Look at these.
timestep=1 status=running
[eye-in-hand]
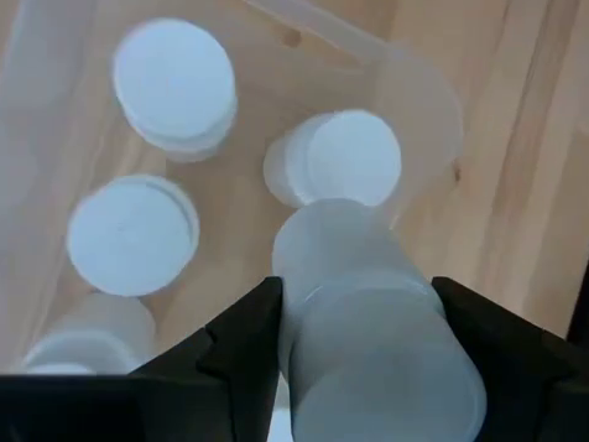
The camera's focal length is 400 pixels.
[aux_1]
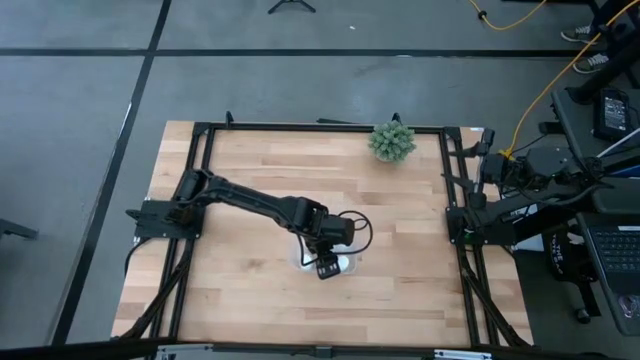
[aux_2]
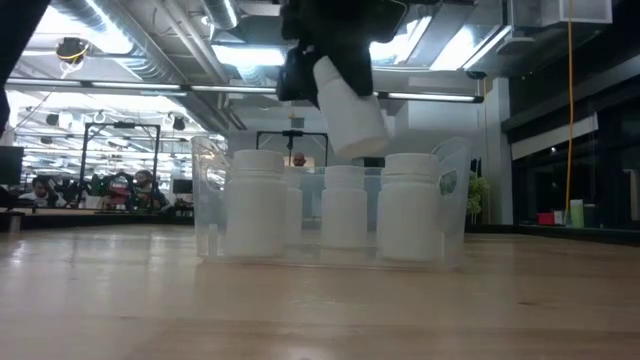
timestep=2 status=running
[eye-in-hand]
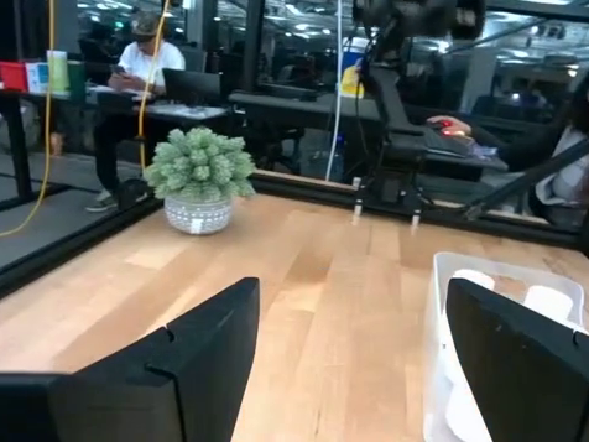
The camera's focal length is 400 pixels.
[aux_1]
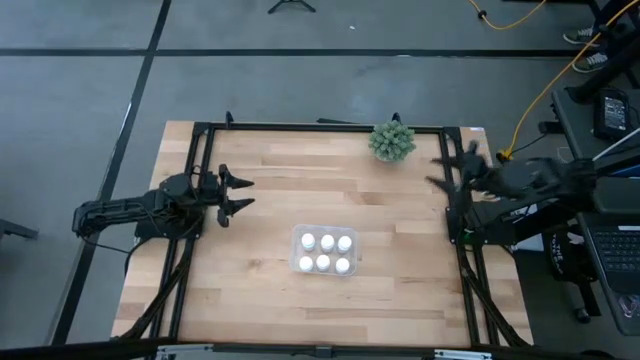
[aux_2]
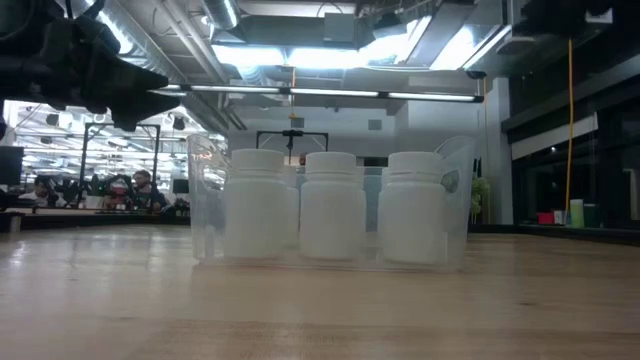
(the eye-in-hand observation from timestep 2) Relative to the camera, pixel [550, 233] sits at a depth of 72 cm.
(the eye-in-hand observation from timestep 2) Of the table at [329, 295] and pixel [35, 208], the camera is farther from pixel [35, 208].
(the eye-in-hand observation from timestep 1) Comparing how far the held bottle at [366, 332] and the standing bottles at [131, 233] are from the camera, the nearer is the held bottle.
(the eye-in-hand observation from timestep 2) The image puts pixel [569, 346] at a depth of 6 cm.
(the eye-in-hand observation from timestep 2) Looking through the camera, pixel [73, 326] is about 36 cm away.
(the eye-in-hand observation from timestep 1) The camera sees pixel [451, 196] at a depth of 24 cm.
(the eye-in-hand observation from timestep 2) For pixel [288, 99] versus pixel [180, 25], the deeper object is pixel [180, 25].
